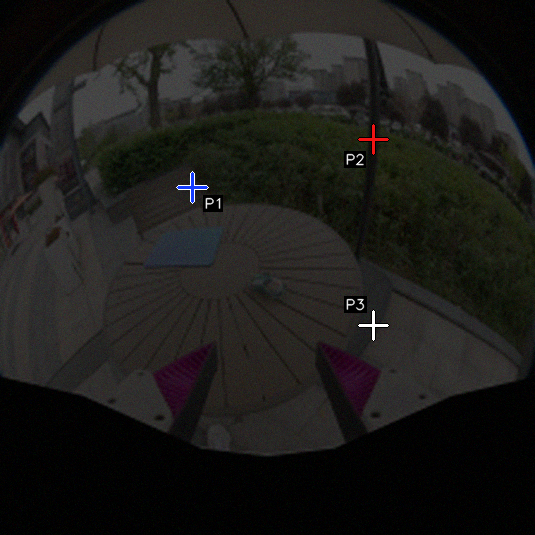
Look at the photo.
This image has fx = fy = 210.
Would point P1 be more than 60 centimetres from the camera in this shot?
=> Yes
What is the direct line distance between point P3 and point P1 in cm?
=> 149.6 centimetres
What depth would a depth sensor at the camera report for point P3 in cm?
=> 119.5 centimetres
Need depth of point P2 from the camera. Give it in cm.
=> 71.5 centimetres
